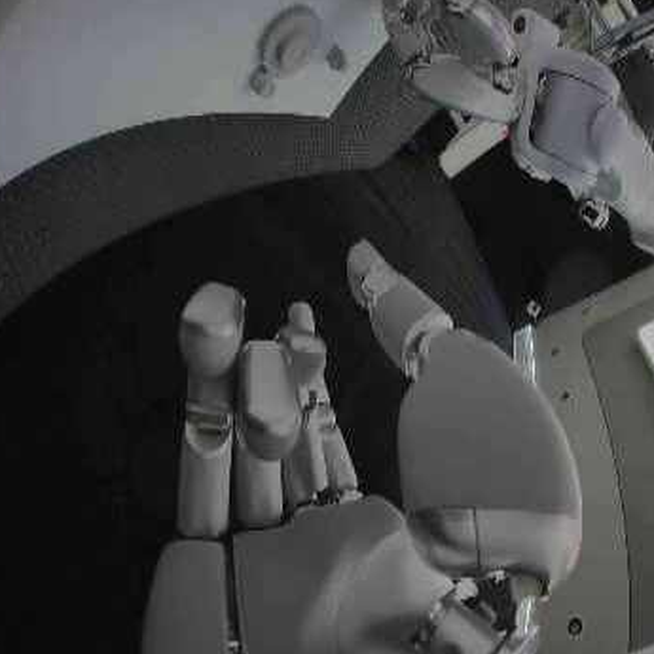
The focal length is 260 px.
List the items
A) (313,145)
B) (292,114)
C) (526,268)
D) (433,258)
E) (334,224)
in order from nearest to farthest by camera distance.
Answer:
(292,114) < (313,145) < (334,224) < (433,258) < (526,268)

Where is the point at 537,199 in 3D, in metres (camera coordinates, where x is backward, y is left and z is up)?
(-1.843, -2.011, 1.060)

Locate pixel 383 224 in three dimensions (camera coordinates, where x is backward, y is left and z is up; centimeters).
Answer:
(-127.0, -28.9, 43.2)

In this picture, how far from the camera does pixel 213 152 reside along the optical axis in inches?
10.04

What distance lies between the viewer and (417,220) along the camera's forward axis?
155.6 cm

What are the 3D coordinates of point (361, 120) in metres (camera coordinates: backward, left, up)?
(-0.408, -0.053, 0.302)

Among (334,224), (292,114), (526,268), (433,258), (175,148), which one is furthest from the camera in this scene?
(526,268)

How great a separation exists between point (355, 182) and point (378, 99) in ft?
2.779

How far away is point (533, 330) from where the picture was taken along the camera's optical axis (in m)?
2.206

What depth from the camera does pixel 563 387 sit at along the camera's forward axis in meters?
1.499

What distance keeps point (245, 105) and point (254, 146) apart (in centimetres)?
7.7

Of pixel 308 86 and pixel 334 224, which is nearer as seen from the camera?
pixel 308 86

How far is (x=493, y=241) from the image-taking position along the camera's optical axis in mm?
2253

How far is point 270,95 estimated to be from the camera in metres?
0.206

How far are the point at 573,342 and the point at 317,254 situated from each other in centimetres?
245.6

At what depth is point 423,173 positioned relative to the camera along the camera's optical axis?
1784 mm

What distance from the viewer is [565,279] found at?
1926 millimetres

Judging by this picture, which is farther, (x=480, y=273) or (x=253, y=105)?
(x=480, y=273)

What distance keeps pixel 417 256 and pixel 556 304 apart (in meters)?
2.048

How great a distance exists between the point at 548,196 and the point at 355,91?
2.639 meters

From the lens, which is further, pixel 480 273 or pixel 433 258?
pixel 480 273

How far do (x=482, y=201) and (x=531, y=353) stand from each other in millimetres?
1343

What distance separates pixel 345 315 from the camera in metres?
0.961
